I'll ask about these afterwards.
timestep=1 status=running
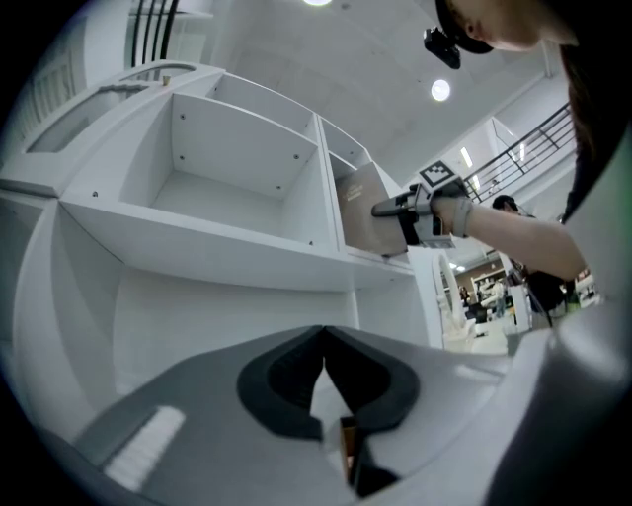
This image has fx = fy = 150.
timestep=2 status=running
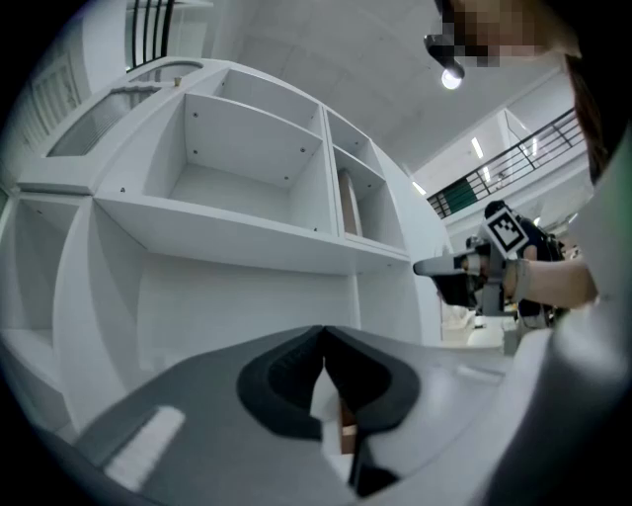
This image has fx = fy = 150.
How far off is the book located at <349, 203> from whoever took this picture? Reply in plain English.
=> Looks like 424 mm.
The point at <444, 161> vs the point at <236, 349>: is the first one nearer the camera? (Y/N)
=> N
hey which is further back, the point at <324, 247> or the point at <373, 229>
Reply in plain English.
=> The point at <373, 229>, I'd say.
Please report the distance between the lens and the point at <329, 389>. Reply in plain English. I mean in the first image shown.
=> 366 mm or so.
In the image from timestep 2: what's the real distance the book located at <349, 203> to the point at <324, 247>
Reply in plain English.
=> Roughly 207 mm in a straight line.
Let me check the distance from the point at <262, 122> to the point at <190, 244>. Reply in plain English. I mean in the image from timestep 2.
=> Around 353 mm, point to point.
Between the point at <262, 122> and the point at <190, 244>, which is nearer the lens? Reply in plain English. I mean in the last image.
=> It's the point at <190, 244>.
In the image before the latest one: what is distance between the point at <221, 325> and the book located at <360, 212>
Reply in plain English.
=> They're about 442 mm apart.
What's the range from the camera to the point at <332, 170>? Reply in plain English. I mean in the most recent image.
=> Looks like 345 mm.
